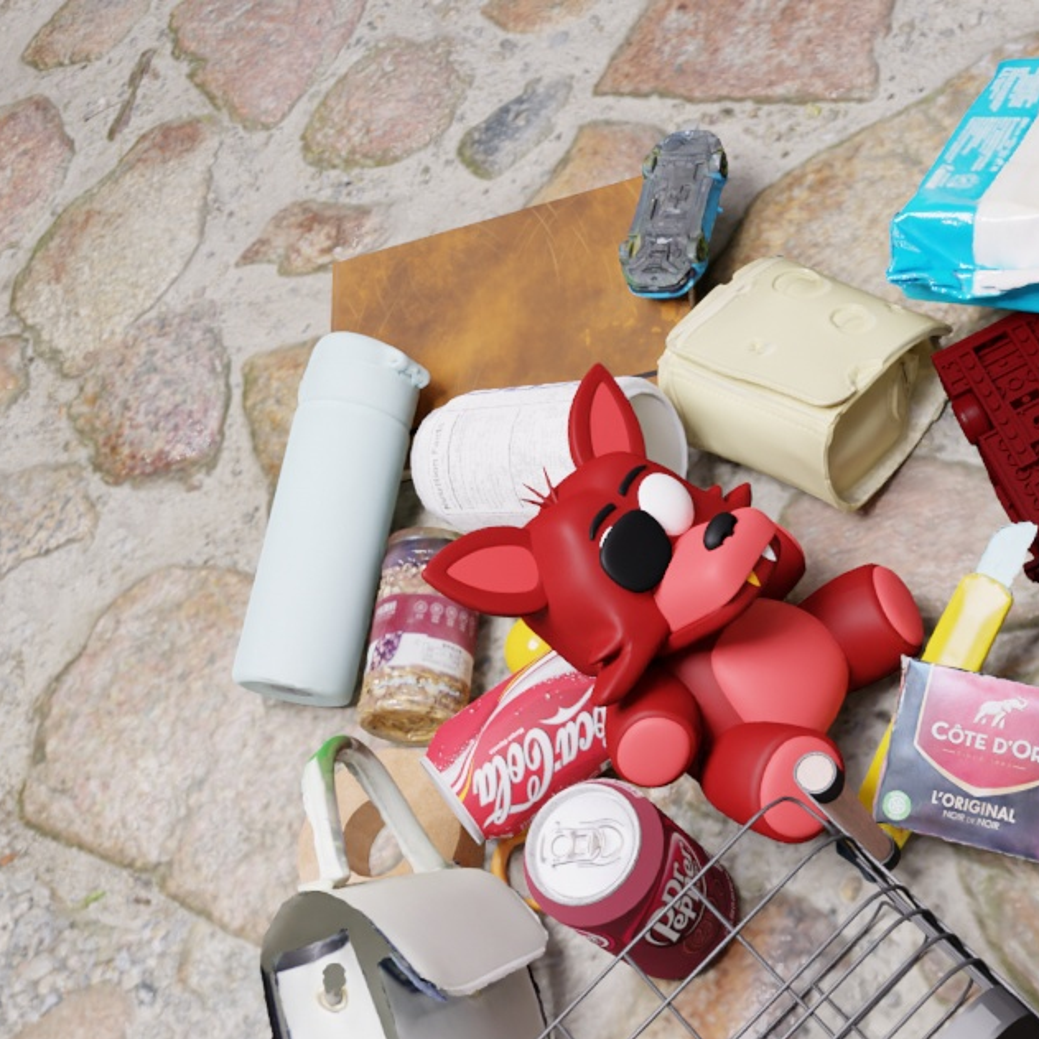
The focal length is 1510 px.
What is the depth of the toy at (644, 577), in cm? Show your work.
Opposite edges: (431, 586), (907, 586)
Physical size across the line of sight ≈ 21.2 cm
Apparent size = 907 − 431 = 476 px
Distance = focal length × physical size / apparent size = 1510 × 21.2 / 476 = 67.3 cm
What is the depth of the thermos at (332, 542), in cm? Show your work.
Opposite edges: (374, 339), (289, 703)
Physical size across the line of sight ≈ 20.8 cm
Apparent size = √((374 − 289)² + (703 − 339)²) = 374 px
Distance = focal length × physical size / apparent size = 1510 × 20.8 / 374 = 84.0 cm
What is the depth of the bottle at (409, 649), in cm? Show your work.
Opposite edges: (441, 529), (404, 745)
Physical size across the line of sight ≈ 11.7 cm
Apparent size = √((441 − 404)² + (745 − 529)²) = 219 px
Distance = focal length × physical size / apparent size = 1510 × 11.7 / 219 = 80.7 cm
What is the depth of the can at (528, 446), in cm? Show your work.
Opposite edges: (409, 471), (687, 443)
Physical size across the line of sight ≈ 14.6 cm
Apparent size = √((687 − 409)² + (471 − 443)²) = 279 px
Distance = focal length × physical size / apparent size = 1510 × 14.6 / 279 = 79.0 cm
